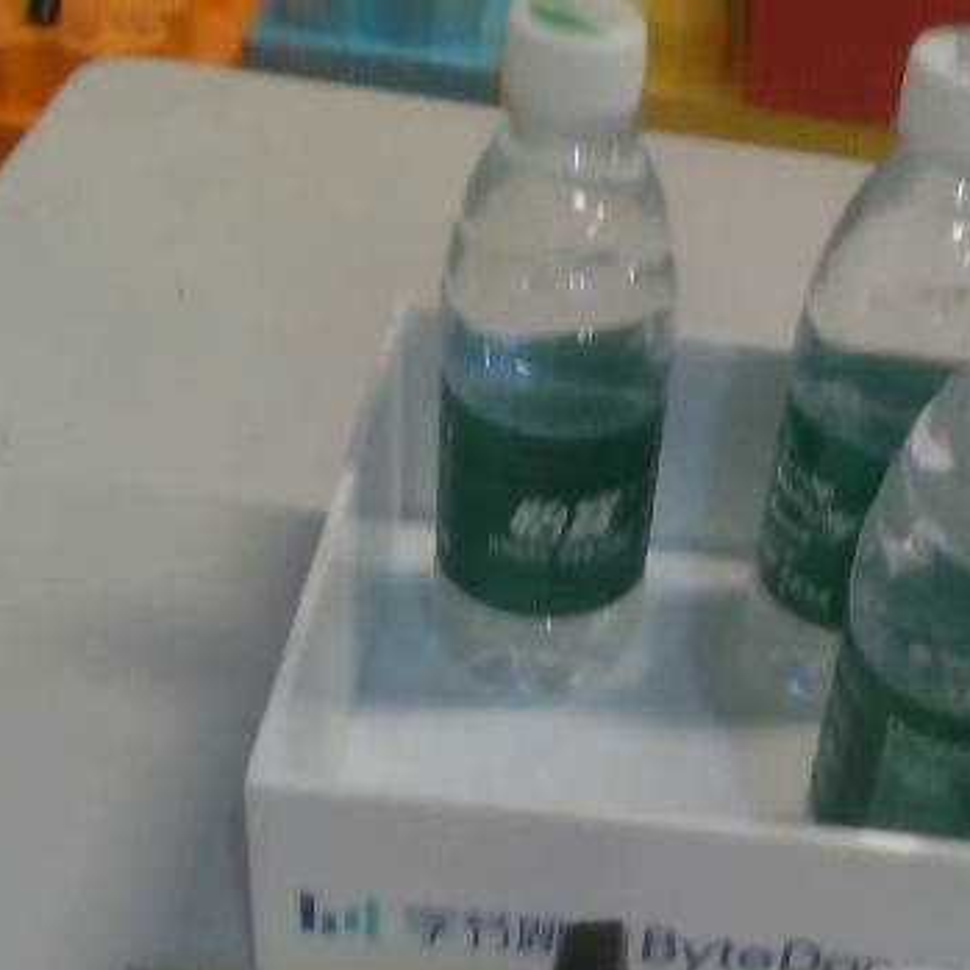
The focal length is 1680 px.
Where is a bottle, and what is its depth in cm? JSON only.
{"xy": [560, 265], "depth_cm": 40.0}
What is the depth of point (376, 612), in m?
0.496
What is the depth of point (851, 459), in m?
0.440
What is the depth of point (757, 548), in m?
0.496
